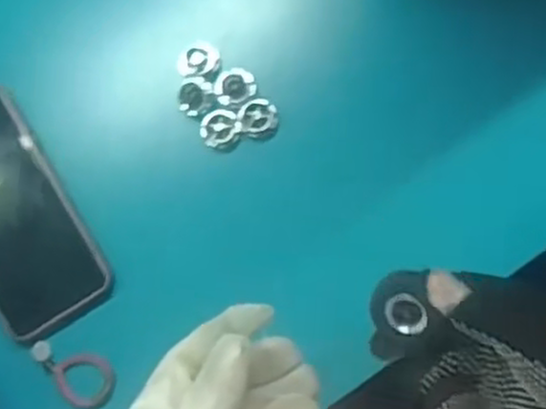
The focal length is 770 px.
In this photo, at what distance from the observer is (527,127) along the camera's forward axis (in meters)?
0.541

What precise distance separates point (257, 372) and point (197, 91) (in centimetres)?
20.9

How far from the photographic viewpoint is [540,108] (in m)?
0.540

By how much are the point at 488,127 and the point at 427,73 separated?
2.29 inches

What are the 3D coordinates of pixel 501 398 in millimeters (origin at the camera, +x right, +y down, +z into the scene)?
(117, 99, 401)

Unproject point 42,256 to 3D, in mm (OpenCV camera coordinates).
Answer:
(-172, 39, 577)

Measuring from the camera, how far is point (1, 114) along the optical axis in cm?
55.0

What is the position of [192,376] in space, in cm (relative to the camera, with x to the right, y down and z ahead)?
(-4.1, 8.8, 40.0)

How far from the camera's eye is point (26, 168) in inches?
22.09

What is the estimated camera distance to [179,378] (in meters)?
0.402

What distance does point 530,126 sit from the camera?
1.771ft

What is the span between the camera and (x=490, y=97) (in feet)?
1.797

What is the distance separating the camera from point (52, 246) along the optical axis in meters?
0.579

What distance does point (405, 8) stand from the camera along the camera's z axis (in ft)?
1.824
